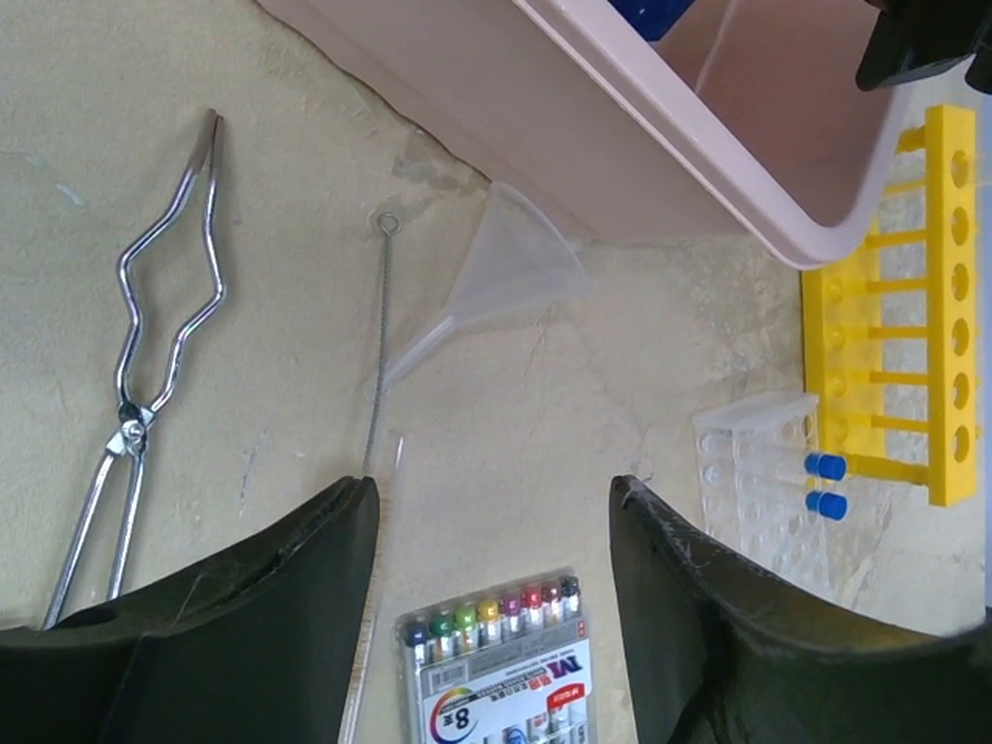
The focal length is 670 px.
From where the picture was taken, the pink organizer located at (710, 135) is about 18.5 cm away.
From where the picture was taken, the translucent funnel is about 32.2 cm away.
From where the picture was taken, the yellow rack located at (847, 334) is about 45.6 cm away.
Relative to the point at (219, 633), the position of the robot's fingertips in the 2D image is higher.
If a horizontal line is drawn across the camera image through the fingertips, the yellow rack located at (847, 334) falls above it.
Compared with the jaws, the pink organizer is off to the right.
